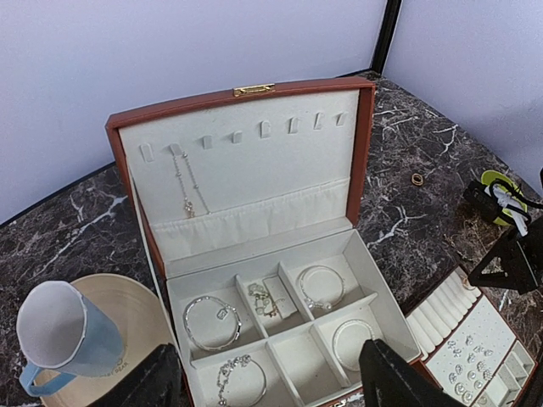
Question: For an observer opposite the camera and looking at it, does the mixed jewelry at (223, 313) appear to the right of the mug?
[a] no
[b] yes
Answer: a

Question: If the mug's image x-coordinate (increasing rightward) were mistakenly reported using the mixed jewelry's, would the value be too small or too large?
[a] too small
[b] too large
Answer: b

